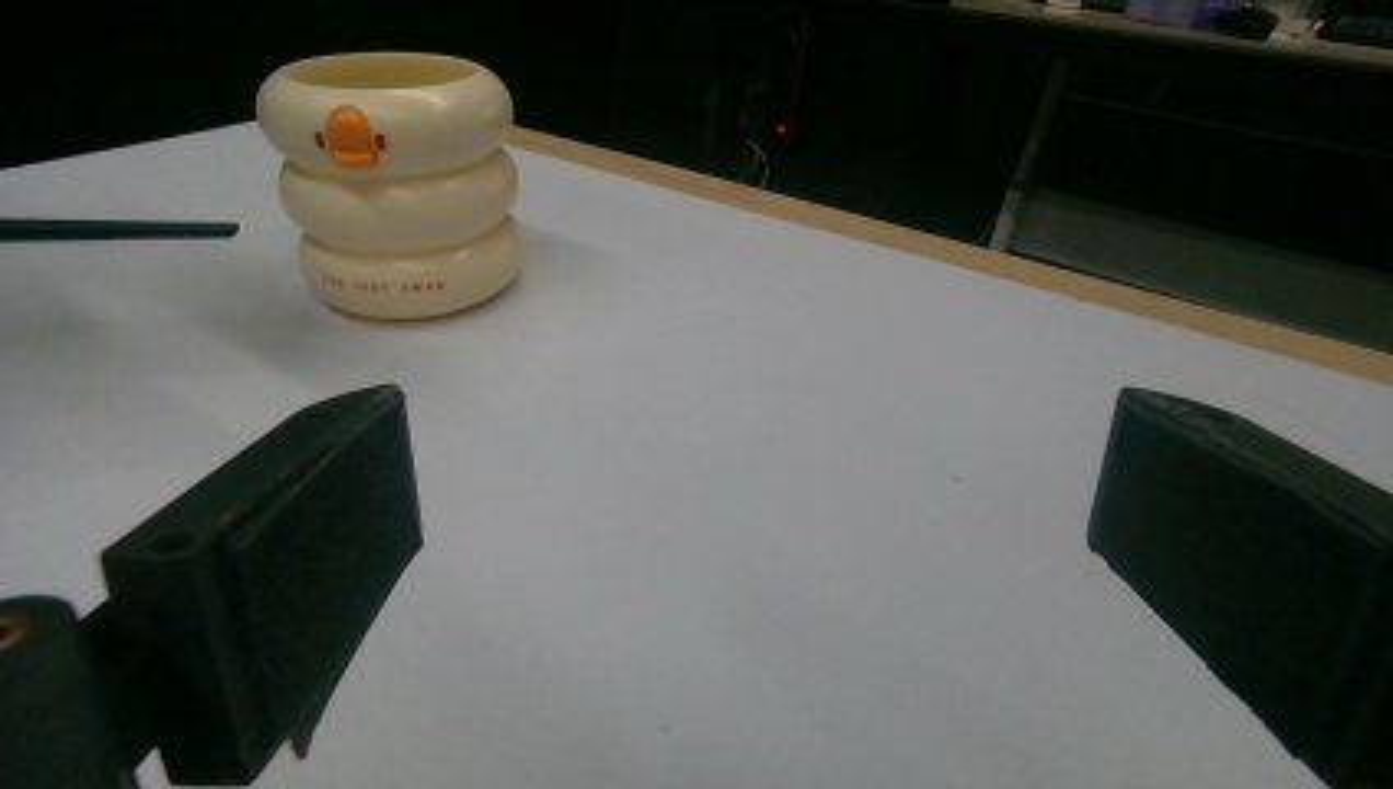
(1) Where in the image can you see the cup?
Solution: 392,182
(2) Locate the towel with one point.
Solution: I can't see the towel here.
